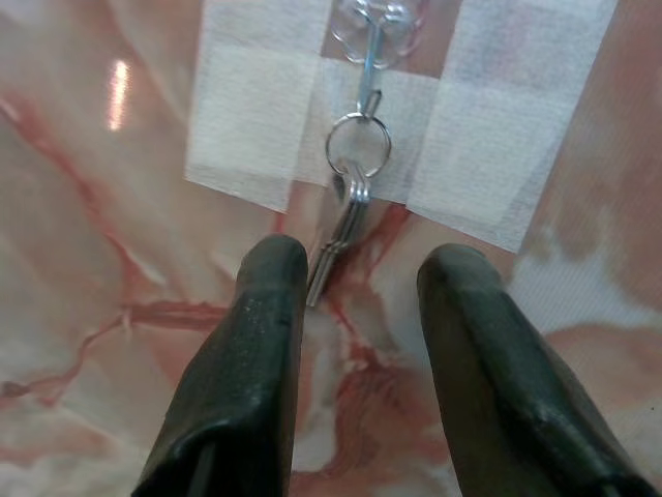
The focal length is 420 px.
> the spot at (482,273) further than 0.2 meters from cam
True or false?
False
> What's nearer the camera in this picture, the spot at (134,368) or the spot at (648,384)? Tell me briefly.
the spot at (648,384)
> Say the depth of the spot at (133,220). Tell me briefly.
The camera is 0.123 meters from the spot at (133,220).
